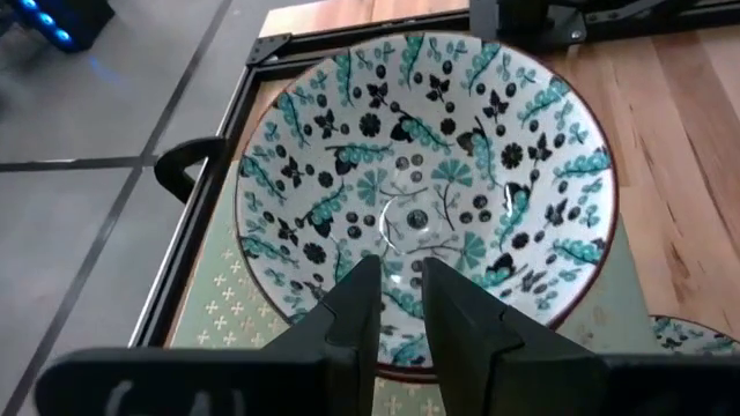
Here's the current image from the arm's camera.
To grasp the white blue-green-patterned ceramic mini bowl at pixel (428, 151), the jaws have to slide right.
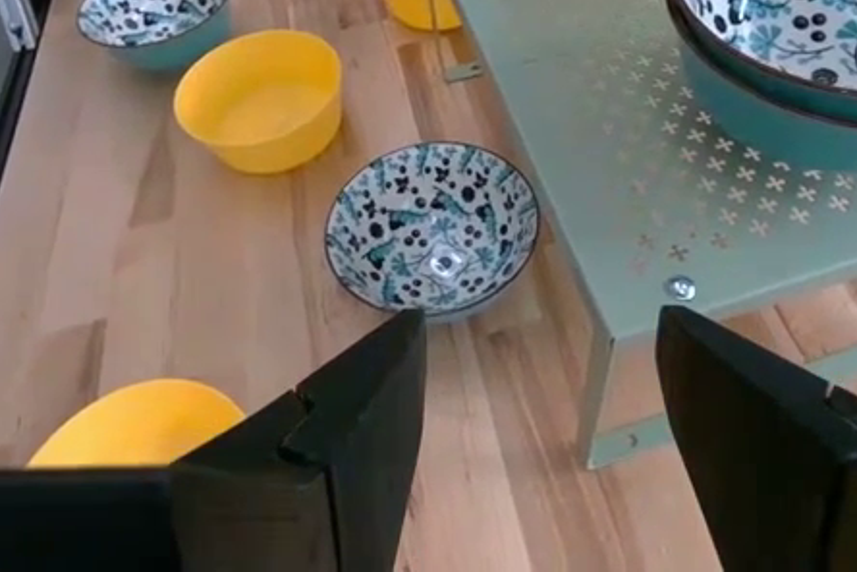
To grasp the yellow bowl at pixel (257, 97), the jaws have to slide left.
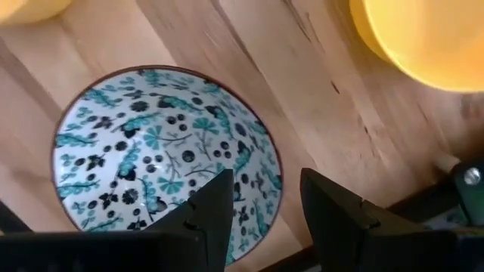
To grasp the yellow bowl at pixel (422, 33), the jaws have to slide right.
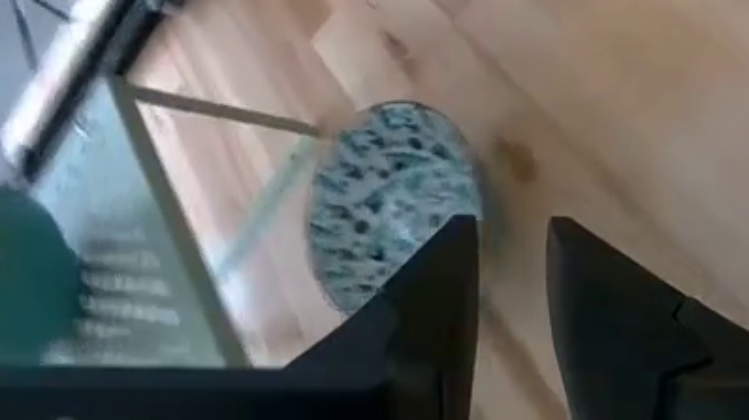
To grasp the white blue-green-patterned ceramic mini bowl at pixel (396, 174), the jaws have to slide left.
